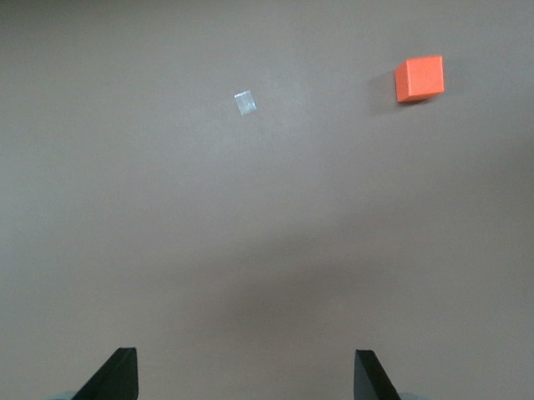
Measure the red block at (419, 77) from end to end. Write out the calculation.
True size ≈ 5.6 cm
Opposite edges: (417, 58), (422, 99)
Size in pixels = √((422 − 417)² + (99 − 58)²) = 41 px
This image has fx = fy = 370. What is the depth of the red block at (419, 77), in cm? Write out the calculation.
Distance from the camera = focal length × true size / size in pixels = 370 × 5.6 / 41 = 50.5 cm
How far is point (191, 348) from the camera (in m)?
0.593
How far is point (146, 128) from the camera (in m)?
0.544
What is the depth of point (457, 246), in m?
0.577
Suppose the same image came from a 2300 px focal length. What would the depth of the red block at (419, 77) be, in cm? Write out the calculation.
Distance from the camera = focal length × true size / size in pixels = 2300 × 5.6 / 41 = 314.1 cm
